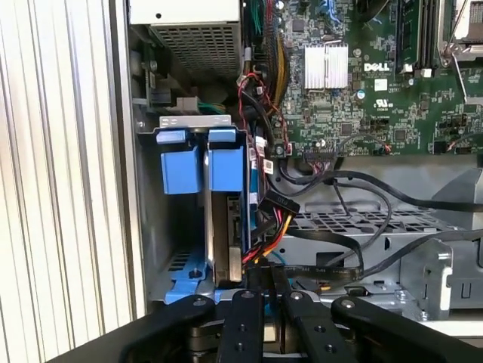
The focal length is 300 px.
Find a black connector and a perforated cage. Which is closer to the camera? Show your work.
Black connector: at (272, 200), depth ≈ 18.5 cm
Perforated cage: at (208, 49), depth ≈ 21.6 cm
Compare the depths: 18.5 < 21.6
Closer: black connector
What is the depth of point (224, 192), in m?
0.194
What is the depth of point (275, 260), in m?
0.255
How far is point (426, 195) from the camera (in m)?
0.341
